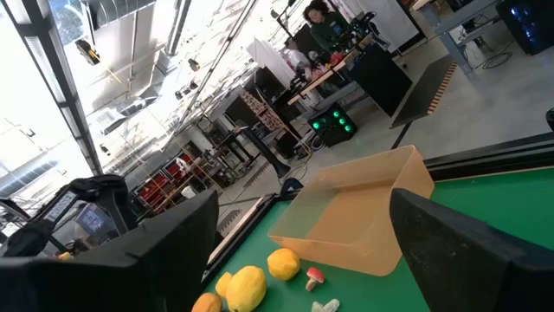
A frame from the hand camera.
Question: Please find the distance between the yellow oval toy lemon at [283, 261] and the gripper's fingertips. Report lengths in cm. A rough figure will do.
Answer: 41 centimeters.

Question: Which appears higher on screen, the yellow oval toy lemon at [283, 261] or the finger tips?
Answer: The finger tips.

